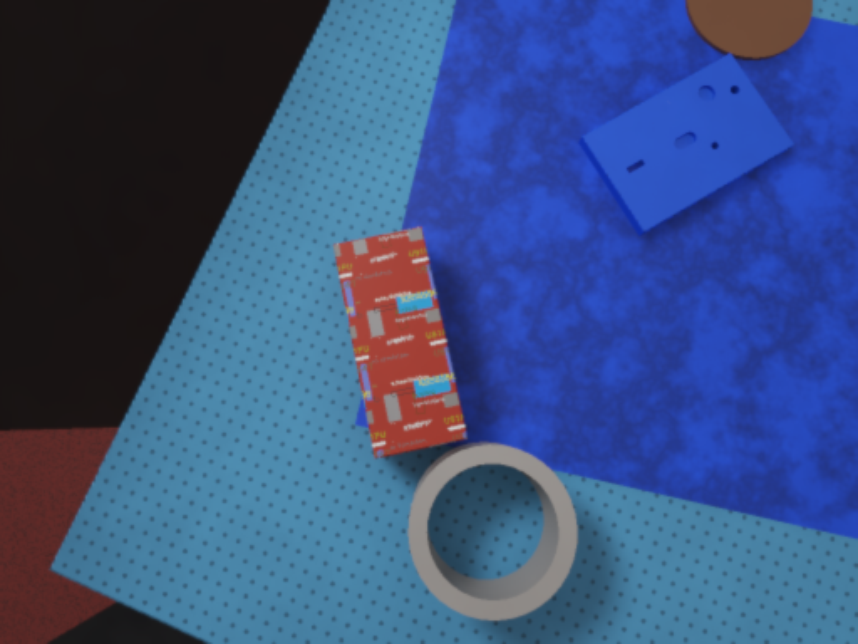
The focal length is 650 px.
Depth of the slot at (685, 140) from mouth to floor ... 4 millimetres
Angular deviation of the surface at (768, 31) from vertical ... 90°
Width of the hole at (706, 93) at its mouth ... 12 millimetres
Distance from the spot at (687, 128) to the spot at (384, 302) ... 246 millimetres
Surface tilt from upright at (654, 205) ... 90°
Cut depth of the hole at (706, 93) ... 4 millimetres
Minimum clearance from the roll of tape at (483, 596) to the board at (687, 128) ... 169 millimetres
